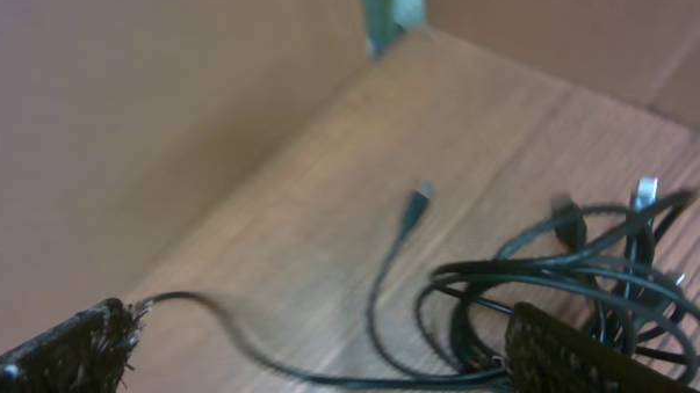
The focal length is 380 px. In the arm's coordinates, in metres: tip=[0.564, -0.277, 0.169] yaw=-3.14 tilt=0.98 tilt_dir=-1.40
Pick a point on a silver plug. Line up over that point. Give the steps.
Silver plug: pixel (418, 208)
Where the gripper would land: (391, 370)
Error right in the picture ≈ 0.029 m
Error up in the picture ≈ 0.114 m
Picture right, in the arm's axes = (cos(yaw), sin(yaw)) = (cos(-3.14), sin(-3.14)) = (-1.000, -0.002)
Picture up, in the arm's axes = (-sin(yaw), cos(yaw)) = (0.002, -1.000)
Move = error right × picture right + error up × picture up = 0.029 × (-1.000, -0.002) + 0.114 × (0.002, -1.000) = (-0.029, -0.114) m
Goal = tip + move = (0.564, -0.277) + (-0.029, -0.114) = (0.535, -0.391) m
Length of the move = √((-0.029)² + (-0.114)²) = 0.118 m
Lined up before the move (within 0.02 m)? 0.118 ≥ 0.02, so no
